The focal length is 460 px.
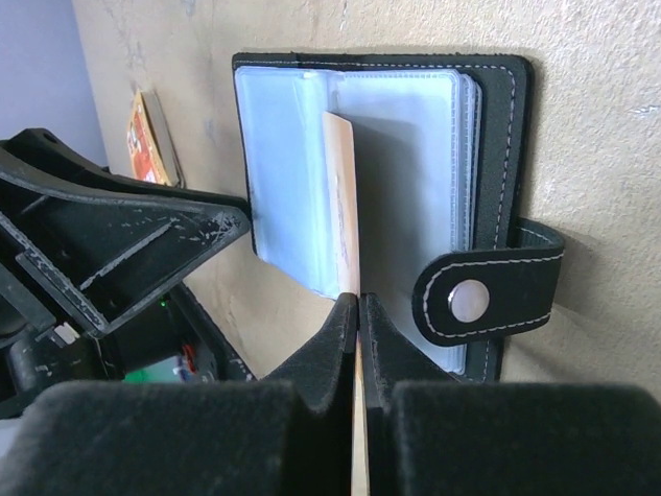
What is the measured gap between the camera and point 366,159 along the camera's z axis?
0.524 ft

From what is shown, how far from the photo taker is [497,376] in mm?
143

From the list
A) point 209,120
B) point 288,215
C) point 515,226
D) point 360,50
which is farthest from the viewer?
point 209,120

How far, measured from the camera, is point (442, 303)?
0.107 m

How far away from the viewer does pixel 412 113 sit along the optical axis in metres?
0.134

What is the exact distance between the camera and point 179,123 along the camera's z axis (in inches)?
12.78

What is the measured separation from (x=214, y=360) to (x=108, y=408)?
37.1 cm

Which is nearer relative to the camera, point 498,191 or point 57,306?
point 498,191

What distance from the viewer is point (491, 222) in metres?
0.123

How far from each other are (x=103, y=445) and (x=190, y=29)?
0.277m

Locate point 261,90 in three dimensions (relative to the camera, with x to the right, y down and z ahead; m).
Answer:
(-0.029, -0.066, 0.195)

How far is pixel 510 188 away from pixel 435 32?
0.050m

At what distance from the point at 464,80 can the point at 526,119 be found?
0.019 meters

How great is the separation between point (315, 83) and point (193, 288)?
0.992 feet

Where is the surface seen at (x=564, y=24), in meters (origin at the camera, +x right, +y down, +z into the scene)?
(0.052, -0.050, 0.097)

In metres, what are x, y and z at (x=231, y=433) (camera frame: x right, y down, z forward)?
(-0.007, 0.013, 0.033)

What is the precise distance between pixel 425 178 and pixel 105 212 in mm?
151

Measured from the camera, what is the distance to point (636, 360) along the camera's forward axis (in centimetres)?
10.4

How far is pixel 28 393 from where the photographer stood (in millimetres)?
360

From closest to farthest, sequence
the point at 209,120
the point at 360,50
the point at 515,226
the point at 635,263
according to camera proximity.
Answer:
the point at 635,263
the point at 515,226
the point at 360,50
the point at 209,120

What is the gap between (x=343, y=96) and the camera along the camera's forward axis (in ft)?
0.524

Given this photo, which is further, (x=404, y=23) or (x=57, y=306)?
(x=57, y=306)

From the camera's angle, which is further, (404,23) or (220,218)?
(220,218)
